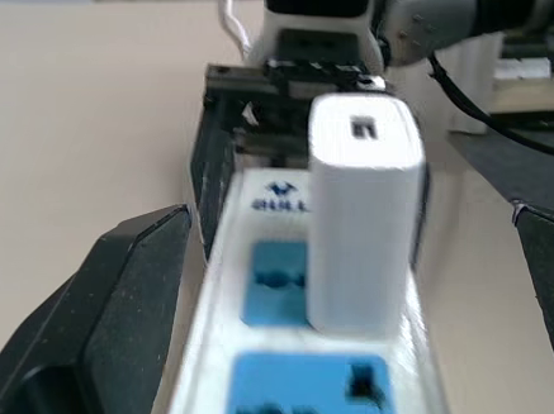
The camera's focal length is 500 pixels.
Operator: Find the true width of the charger. Give it in inches. A rough figure will do.
Robot: 1
Operator: What's the distance from my viewpoint to the charger in inches? A rough figure will do.
Robot: 4
